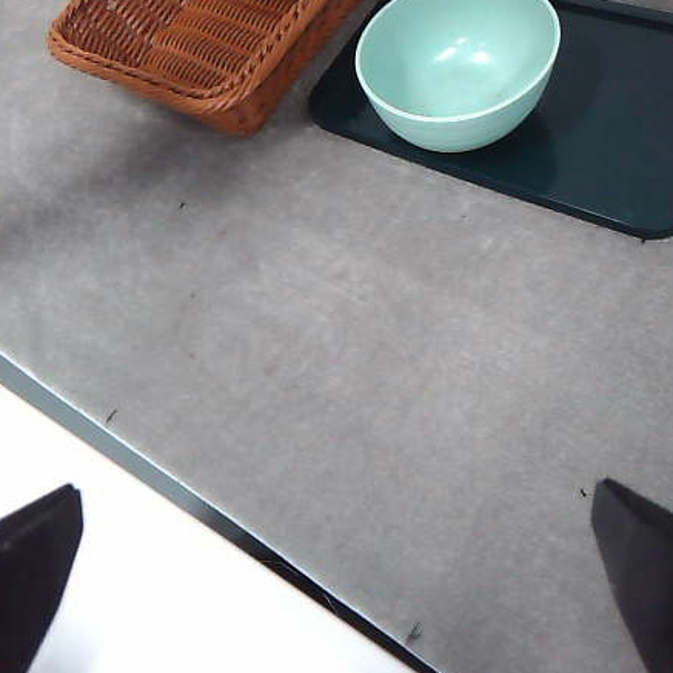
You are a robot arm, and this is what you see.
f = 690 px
1. In the gripper frame, how far must I translate up or down so I'm aligned with the bowl at (456,54)? In cm, please. Answer in a sentence.
I'd say 8.0cm up.
2. Moving forward 100cm along where it's aimed, does the hand stay short of the bowl at (456,54)?
No
3. Is the bowl at (456,54) on the gripper's right or left side? Tell me briefly.
Going by the photo, right.
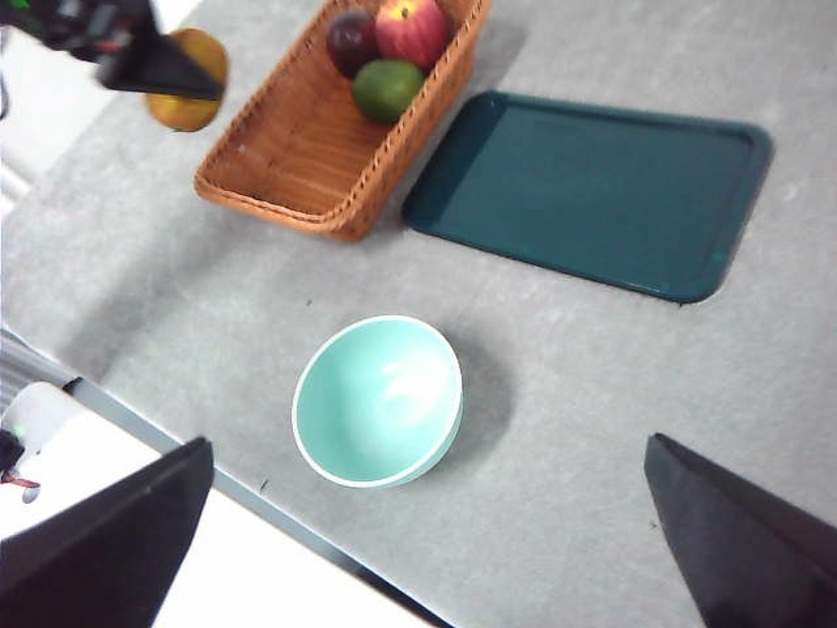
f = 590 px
4. Moving forward 10cm along where it's aimed, does the hand stay short of the bowl at (375,411)?
Yes
5. Is the bowl at (375,411) on the gripper's right or left side? Tell me briefly.
Going by the photo, left.
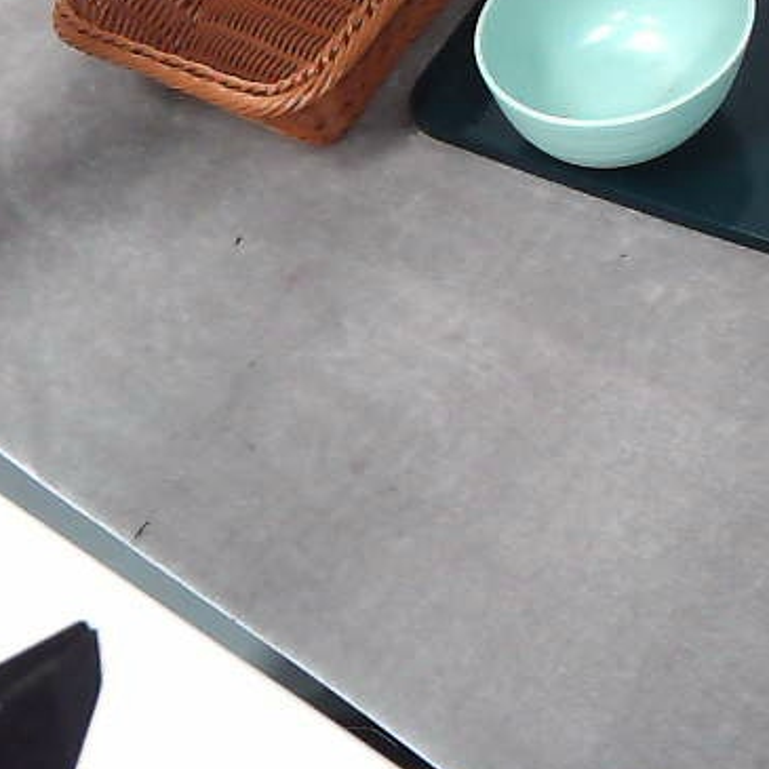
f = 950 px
6. Moving forward 50cm along where it's aimed, does the hand stay short of the bowl at (612,38)?
No
7. Is the bowl at (612,38) on the gripper's right or left side? Tell me briefly.
Going by the photo, right.
